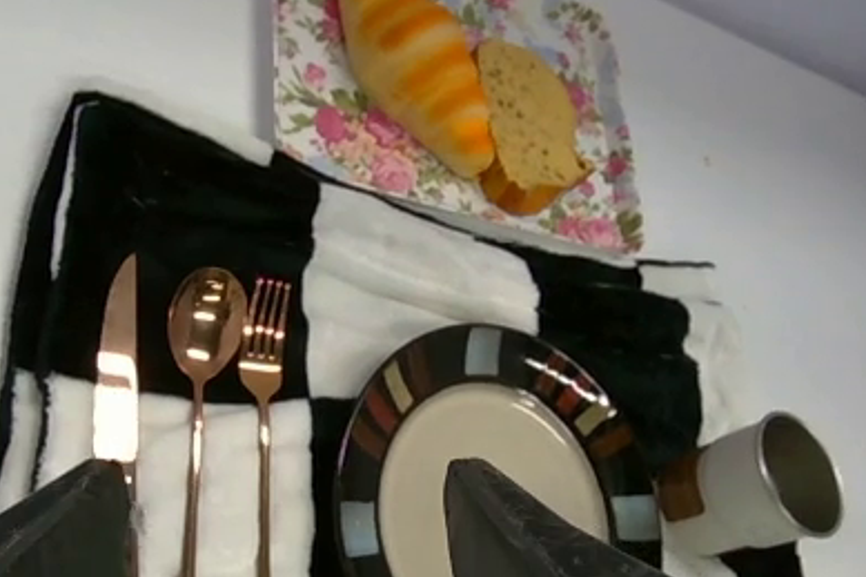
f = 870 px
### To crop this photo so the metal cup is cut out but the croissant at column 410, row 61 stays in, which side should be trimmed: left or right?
Right

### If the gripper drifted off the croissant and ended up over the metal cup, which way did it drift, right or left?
Right

